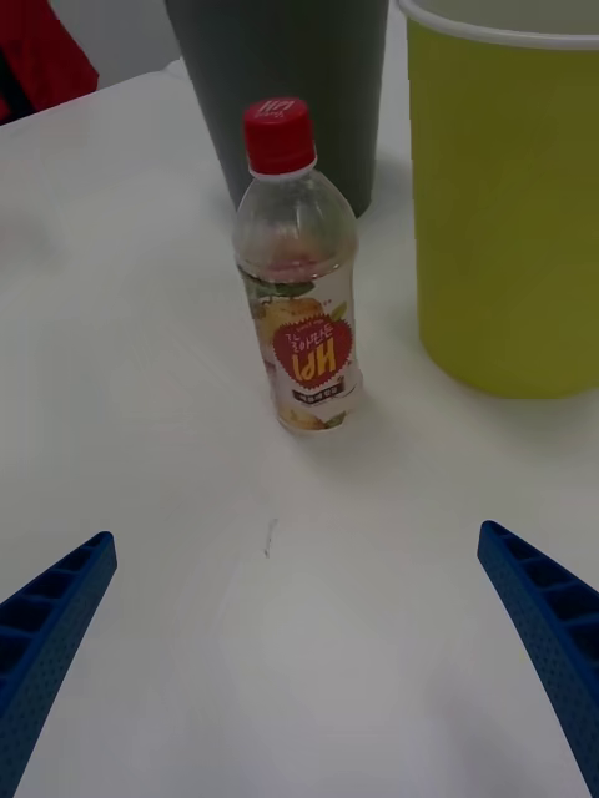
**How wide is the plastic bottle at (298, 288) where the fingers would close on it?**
6.2 centimetres

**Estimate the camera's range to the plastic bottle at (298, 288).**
25.4 centimetres

